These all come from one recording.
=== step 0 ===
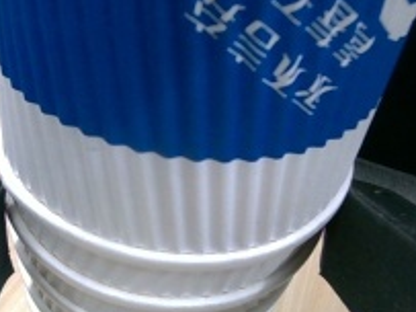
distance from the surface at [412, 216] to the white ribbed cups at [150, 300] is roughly 5 centimetres
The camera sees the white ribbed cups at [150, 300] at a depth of 7 centimetres.
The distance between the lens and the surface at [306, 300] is 39 centimetres.
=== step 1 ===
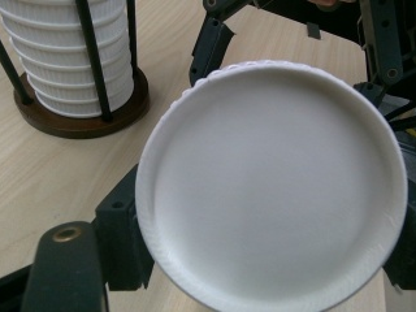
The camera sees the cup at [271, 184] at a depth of 7 centimetres.
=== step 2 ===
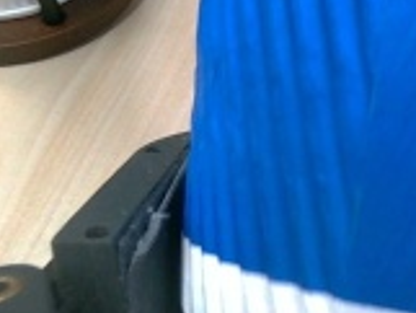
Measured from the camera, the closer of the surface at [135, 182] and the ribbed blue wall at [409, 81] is the ribbed blue wall at [409, 81].
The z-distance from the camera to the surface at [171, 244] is 8 centimetres.
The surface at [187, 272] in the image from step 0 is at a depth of 7 centimetres.
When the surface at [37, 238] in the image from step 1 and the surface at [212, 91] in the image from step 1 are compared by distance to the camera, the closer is the surface at [212, 91] in the image from step 1.
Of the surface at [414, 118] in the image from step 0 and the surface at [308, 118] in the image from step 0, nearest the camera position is the surface at [308, 118] in the image from step 0.
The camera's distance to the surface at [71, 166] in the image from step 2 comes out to 21 centimetres.
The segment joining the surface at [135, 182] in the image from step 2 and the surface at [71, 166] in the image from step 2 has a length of 13 centimetres.
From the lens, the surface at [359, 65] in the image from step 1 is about 39 centimetres away.
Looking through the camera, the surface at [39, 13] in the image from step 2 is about 23 centimetres away.
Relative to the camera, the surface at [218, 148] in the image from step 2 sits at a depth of 7 centimetres.
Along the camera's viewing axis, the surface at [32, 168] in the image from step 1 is 22 centimetres out.
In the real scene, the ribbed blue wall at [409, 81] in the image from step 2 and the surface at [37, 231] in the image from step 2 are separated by 16 centimetres, point to point.
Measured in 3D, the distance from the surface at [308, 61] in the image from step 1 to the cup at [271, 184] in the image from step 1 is 35 centimetres.
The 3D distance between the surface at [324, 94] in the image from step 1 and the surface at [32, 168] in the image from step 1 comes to 22 centimetres.
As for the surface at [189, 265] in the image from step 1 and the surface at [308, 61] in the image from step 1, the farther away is the surface at [308, 61] in the image from step 1.
